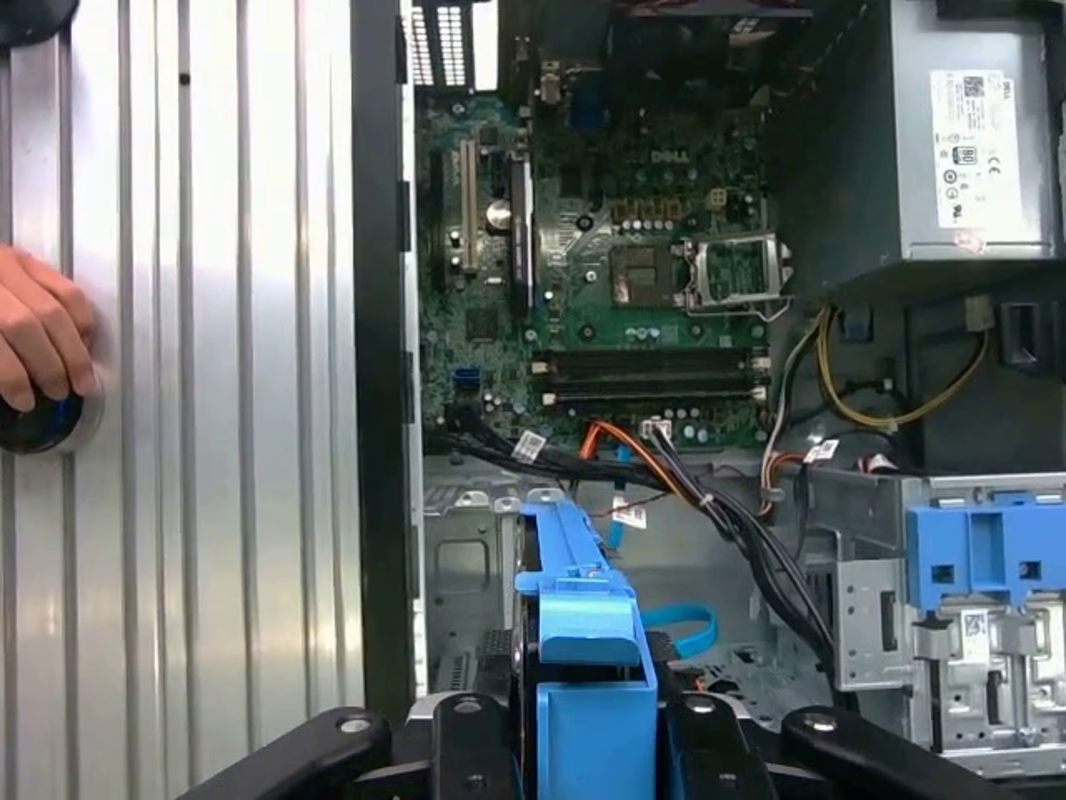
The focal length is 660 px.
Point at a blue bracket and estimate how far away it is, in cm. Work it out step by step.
Location: (1001, 549)
Opposite edges: (984, 503), (989, 593)
Apparent span = sqrt((989 - 984)**2 + (593 - 503)**2) = 90 px
True span ~ 4.1 cm
Depth = focal length * true span / apparent span = 660 * 4.1 / 90 = 30.1 cm
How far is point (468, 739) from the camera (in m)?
0.101
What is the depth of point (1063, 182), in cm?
31.7
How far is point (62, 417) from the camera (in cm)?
41.8
